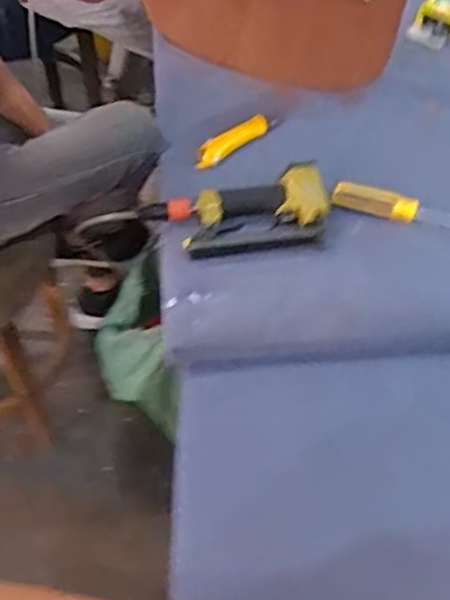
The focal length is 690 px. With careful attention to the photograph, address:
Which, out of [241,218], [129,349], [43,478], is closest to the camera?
[241,218]

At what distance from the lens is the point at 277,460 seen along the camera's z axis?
83.9 centimetres

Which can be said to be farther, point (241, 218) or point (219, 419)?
point (241, 218)

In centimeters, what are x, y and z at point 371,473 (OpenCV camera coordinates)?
(17.7, 20.9, 83.6)

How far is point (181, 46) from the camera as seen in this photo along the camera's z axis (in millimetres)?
1173

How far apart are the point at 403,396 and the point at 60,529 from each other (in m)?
1.057

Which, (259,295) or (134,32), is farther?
(134,32)

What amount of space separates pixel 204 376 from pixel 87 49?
5.192 feet

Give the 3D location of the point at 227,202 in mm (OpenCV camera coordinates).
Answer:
(3, -133, 945)

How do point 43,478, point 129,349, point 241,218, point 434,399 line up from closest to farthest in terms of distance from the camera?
point 434,399 → point 241,218 → point 129,349 → point 43,478

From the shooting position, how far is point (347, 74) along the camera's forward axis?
1128 mm

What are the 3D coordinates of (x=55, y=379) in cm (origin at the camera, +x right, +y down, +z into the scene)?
(-41.0, 19.3, 167.5)

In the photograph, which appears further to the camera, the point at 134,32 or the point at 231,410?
the point at 134,32

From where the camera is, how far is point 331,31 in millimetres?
1080

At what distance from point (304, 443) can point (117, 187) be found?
494 millimetres

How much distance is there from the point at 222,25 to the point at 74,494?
107.4 cm

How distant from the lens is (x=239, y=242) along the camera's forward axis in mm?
913

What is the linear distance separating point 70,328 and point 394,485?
1058mm

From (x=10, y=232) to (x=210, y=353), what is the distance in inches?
16.99

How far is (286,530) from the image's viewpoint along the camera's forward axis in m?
0.824

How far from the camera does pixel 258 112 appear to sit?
1.069m

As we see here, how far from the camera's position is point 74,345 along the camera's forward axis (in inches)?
67.00

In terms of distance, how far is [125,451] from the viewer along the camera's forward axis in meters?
1.599
